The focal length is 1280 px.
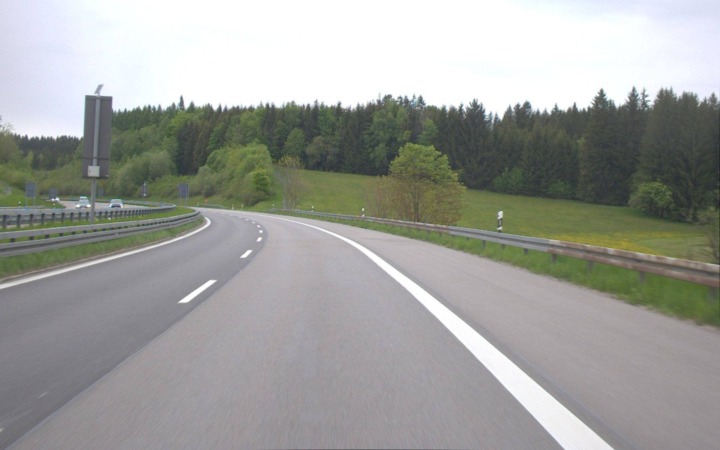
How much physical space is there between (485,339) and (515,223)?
23831 mm

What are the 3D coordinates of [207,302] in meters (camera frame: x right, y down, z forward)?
(-2.31, 1.25, 19.75)

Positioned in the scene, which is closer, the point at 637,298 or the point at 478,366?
the point at 478,366

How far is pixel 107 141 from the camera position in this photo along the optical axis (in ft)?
163

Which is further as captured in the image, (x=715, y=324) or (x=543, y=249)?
(x=543, y=249)

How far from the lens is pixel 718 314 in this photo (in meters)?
16.9

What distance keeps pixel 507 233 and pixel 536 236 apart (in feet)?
17.5

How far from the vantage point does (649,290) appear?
20986mm

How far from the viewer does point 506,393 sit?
10.4 metres

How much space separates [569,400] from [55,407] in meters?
3.93

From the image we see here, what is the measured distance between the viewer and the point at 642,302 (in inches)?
783

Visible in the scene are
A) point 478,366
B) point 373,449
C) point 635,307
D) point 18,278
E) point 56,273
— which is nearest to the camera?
point 373,449

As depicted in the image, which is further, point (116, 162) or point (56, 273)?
point (116, 162)

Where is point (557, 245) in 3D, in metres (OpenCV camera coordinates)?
(4.76, 0.58, 30.57)

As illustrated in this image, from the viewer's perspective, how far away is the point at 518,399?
1004 cm

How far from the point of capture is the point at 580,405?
9724 mm

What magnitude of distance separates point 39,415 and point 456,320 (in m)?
8.18

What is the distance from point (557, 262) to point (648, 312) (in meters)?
11.6

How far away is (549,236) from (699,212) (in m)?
5.85

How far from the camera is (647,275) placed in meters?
22.0

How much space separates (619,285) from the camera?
22.9 meters

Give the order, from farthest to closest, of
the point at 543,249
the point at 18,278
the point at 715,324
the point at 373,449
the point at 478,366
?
the point at 543,249, the point at 18,278, the point at 715,324, the point at 478,366, the point at 373,449

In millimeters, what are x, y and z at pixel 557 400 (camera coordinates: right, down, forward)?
(1553, 1390, 9998)
